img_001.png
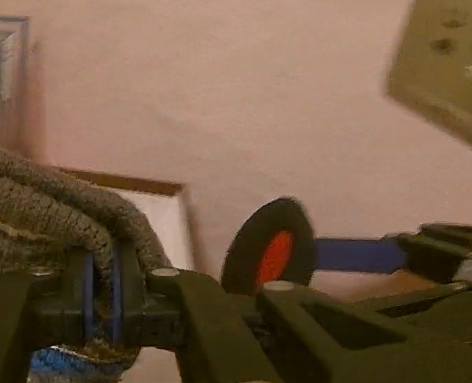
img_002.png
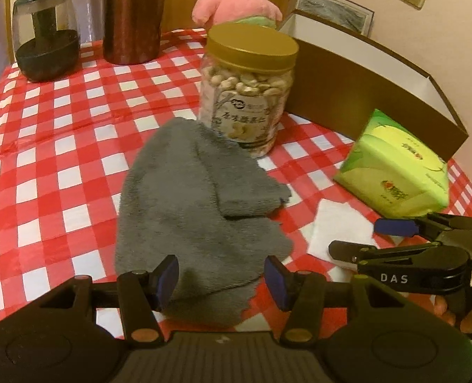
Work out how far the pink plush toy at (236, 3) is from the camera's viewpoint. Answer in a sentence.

The pink plush toy at (236, 3) is at a depth of 0.415 m.

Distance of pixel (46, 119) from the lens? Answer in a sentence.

In this image, the depth of pixel (46, 119) is roughly 0.287 m.

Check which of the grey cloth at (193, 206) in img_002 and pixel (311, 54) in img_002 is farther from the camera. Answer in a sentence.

Of the two, the grey cloth at (193, 206) in img_002 and pixel (311, 54) in img_002, the farther is pixel (311, 54) in img_002.

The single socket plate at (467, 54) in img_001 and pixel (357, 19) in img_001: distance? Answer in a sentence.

distance from the single socket plate at (467, 54) in img_001 to pixel (357, 19) in img_001 is roughly 0.076 m

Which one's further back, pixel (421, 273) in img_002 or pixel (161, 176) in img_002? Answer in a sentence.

Looking at pixel (421, 273) in img_002 and pixel (161, 176) in img_002, the one further back is pixel (161, 176) in img_002.

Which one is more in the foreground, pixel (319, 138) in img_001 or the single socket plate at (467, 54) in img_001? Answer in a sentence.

Between pixel (319, 138) in img_001 and the single socket plate at (467, 54) in img_001, the one more in the foreground is the single socket plate at (467, 54) in img_001.

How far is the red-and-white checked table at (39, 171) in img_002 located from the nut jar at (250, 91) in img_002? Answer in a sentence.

A straight line from the red-and-white checked table at (39, 171) in img_002 to the nut jar at (250, 91) in img_002 would be 0.248 m long.

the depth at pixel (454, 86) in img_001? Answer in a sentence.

The camera depth at pixel (454, 86) in img_001 is 0.296 m.

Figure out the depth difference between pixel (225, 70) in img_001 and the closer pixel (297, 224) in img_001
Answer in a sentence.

Relative to pixel (297, 224) in img_001, pixel (225, 70) in img_001 is further back by 0.112 m.

